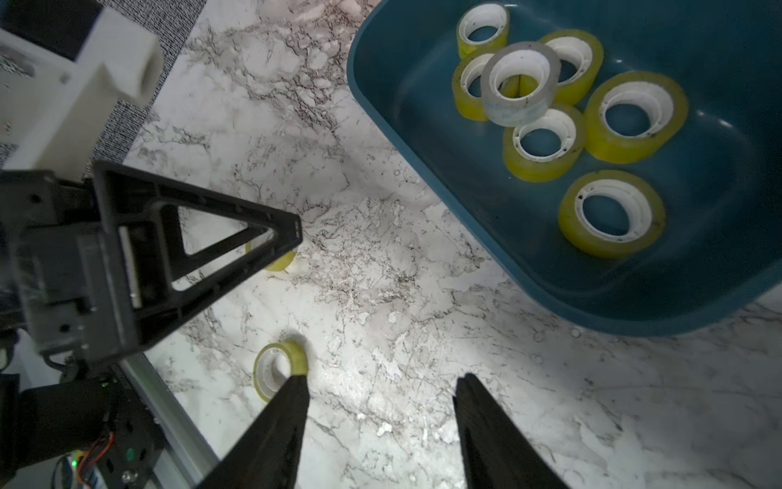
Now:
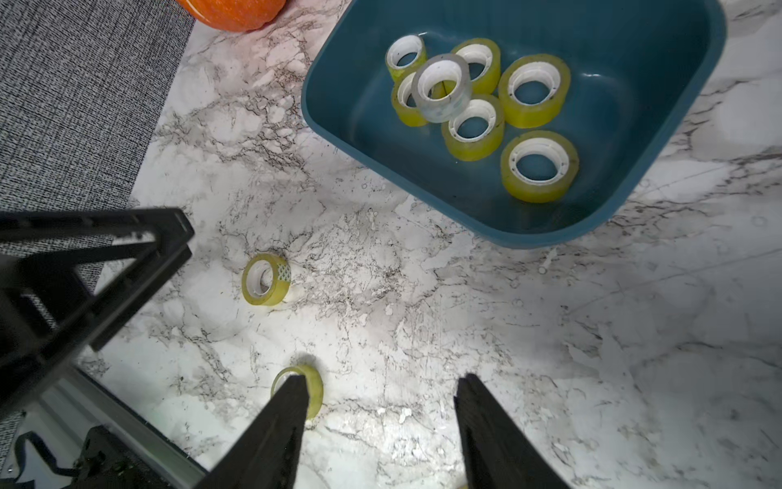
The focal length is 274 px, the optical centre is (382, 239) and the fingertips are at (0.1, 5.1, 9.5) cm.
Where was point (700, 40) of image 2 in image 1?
out of view
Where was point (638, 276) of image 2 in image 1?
[689, 378]
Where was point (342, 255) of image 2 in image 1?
[356, 242]
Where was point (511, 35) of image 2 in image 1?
[624, 39]
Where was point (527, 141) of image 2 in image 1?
[605, 181]
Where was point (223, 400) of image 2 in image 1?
[208, 348]
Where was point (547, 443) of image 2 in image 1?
out of view
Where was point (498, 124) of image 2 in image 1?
[575, 150]
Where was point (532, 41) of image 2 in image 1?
[649, 54]
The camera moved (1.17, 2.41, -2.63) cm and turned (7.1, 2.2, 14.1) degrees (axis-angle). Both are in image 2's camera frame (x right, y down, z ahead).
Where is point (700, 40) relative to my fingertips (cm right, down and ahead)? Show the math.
In image 1: out of view, so can't triangulate
Depth ≈ 13.6 cm
Right of the camera ≈ 15.9 cm
Down from the camera ≈ -9.2 cm
From the fingertips = (right, down, depth) − fingertips = (15.9, -9.2, 13.6) − (0.1, 5.1, 9.5) = (15.8, -14.3, 4.1) cm
Between the fingers? no
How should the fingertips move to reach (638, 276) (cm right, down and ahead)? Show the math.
In image 1: (689, 378)
Lens distortion: small
With the camera's turn undone = (689, 378) rotated by (-7.1, -2.2, -14.1) degrees = (710, 335)
Disparity in x = 710 − 638 = 72 px
Pixels from centre = 710 − 382 = 328 px
Depth = (focal length × move right − pixels from centre × move ahead) / disparity = (274 × 1.17 − 328 × (-2.63)) / 72 = (320.58 − (-862.64)) / 72 = 1183.22 / 72 = 16.4 cm
Right of the camera = (x − centre x) × depth / focal length = (638 − 382) × 16.4 / 274 = 15.3 cm
Down from the camera = (y − centre y) × depth / focal length = (276 − 239) × 16.4 / 274 = 2.2 cm
From the fingertips = (right, down, depth) − fingertips = (15.3, 2.2, 16.4) − (0.1, 5.1, 9.5) = (15.2, -2.9, 6.9) cm
Between the fingers? no
